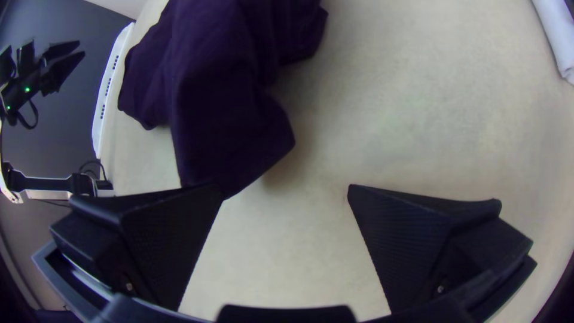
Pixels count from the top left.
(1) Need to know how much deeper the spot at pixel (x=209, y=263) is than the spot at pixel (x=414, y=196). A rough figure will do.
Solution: ~123 millimetres.
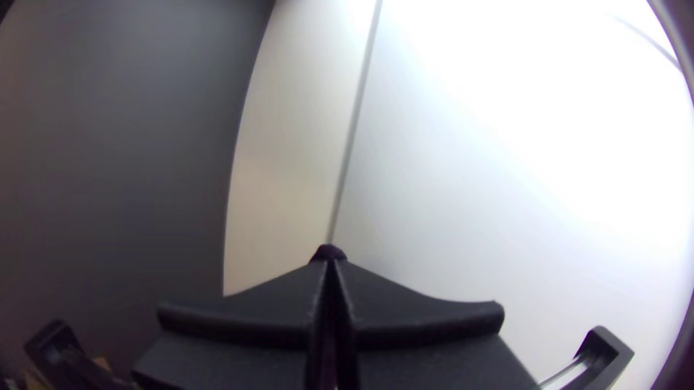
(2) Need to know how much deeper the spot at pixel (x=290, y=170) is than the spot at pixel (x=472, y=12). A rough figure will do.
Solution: ~380 millimetres.
